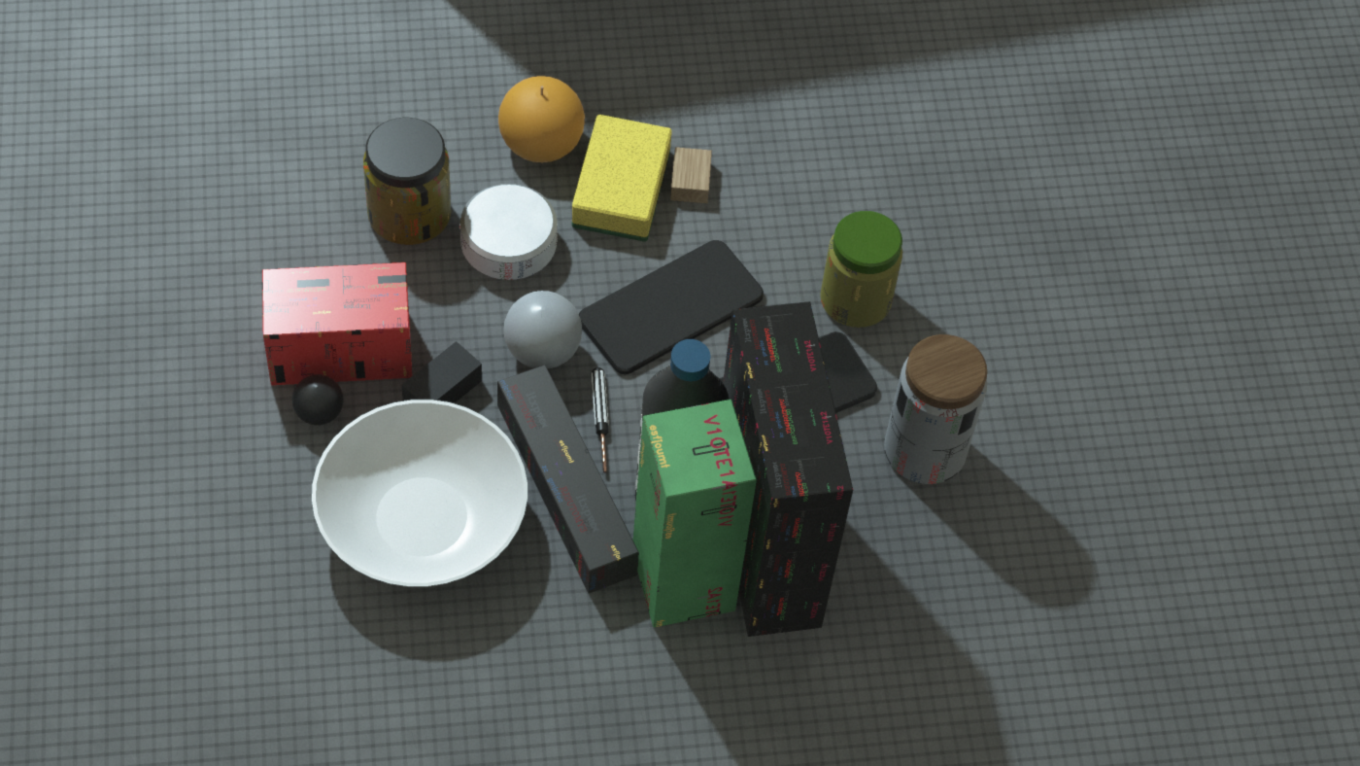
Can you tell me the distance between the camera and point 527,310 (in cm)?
207.6

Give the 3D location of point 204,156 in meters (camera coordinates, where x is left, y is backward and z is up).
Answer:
(0.428, -2.223, 0.204)

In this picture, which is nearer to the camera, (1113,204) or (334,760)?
(334,760)

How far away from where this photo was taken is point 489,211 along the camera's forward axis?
2.164 m

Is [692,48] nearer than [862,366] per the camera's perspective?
No

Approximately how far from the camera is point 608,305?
215.0cm

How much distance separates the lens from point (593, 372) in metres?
2.112

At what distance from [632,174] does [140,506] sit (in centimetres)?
52.1

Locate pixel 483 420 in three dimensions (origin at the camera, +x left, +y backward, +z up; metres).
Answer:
(0.162, -2.036, -0.031)

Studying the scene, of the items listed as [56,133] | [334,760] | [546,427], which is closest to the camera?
[334,760]

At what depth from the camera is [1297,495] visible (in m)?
2.096

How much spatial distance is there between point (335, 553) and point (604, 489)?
226mm

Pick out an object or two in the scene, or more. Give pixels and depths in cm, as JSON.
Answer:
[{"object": "screwdriver", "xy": [600, 409], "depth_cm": 209.0}, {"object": "ball", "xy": [318, 400], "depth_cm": 204.6}]

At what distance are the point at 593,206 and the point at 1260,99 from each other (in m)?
0.651

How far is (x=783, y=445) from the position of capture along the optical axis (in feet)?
6.001

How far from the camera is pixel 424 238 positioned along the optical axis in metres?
2.174

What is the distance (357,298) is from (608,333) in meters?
0.223

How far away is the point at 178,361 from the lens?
2.106 meters
